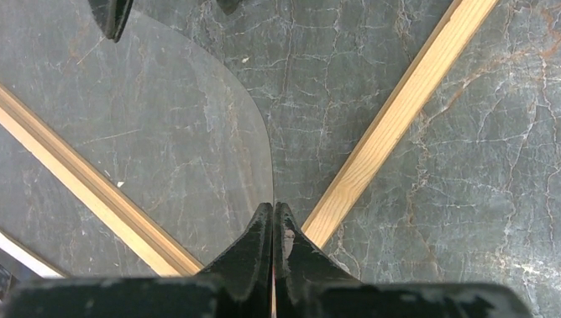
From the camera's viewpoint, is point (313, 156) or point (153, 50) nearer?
point (313, 156)

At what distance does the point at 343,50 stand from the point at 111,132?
211mm

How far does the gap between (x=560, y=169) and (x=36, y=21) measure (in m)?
0.434

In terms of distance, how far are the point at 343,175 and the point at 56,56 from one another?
0.959 ft

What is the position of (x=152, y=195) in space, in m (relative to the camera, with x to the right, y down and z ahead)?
(-0.108, 0.031, 0.306)

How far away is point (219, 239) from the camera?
284 mm

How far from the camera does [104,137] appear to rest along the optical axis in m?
0.321

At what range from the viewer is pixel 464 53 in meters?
0.211

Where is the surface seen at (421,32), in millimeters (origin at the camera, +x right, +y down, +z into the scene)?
(84, -76, 219)

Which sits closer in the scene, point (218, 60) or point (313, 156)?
point (313, 156)

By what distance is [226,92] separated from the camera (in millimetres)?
272

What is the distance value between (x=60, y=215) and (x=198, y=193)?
0.167m

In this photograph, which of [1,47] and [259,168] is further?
[1,47]

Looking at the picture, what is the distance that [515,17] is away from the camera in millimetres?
201

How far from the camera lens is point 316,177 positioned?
9.86 inches

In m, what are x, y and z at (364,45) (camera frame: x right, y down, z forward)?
(0.054, -0.072, 0.232)

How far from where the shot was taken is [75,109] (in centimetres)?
33.2

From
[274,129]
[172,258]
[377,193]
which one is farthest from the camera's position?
[172,258]

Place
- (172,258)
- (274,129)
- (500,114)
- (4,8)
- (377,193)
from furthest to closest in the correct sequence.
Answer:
(4,8)
(172,258)
(274,129)
(377,193)
(500,114)

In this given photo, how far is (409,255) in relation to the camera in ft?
0.757

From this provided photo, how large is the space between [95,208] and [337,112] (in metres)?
0.218

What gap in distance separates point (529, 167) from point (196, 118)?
22.4 cm

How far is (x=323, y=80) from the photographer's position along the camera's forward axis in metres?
0.244
